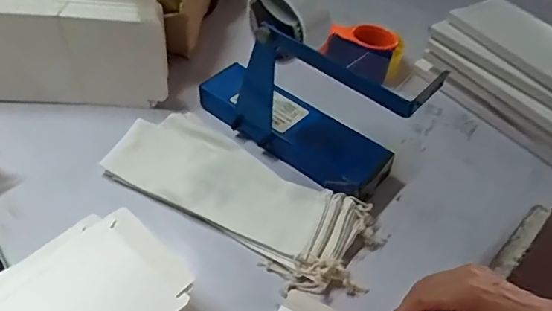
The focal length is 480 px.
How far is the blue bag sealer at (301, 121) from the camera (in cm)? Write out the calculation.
Opposite edges: (202, 82), (377, 187)
Physical size ≈ 25.9 cm
Size in pixels = √((377 - 202)² + (187 - 82)²) = 204 px
Depth = focal length · physical size / size in pixels = 480 · 25.9 / 204 = 60.9 cm
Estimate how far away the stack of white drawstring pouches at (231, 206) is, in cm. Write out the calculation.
Opposite edges: (103, 157), (368, 290)
Physical size ≈ 37.2 cm
Size in pixels = √((368 - 103)² + (290 - 157)²) = 297 px
Depth = focal length · physical size / size in pixels = 480 · 37.2 / 297 = 60.1 cm
